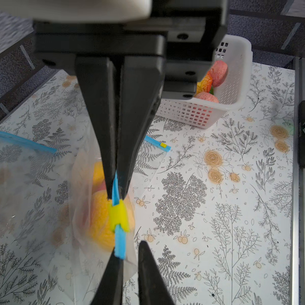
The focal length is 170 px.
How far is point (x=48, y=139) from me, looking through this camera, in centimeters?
40.5
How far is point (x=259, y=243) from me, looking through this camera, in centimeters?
32.1
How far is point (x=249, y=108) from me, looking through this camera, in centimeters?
49.0
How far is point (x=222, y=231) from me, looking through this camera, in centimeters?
32.6
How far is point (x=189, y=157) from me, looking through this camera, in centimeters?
40.1
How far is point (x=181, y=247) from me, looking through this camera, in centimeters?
30.7
